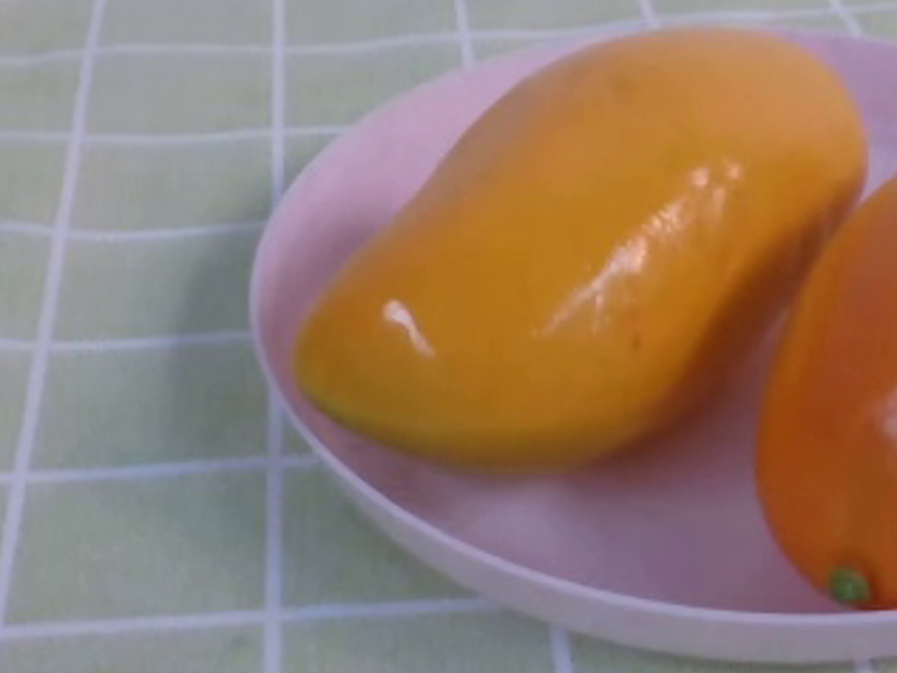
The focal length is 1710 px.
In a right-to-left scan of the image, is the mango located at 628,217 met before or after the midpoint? Before
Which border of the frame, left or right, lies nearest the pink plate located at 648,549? Right
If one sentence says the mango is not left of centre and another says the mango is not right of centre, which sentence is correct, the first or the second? The first
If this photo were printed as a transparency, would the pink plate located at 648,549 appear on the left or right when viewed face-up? Right
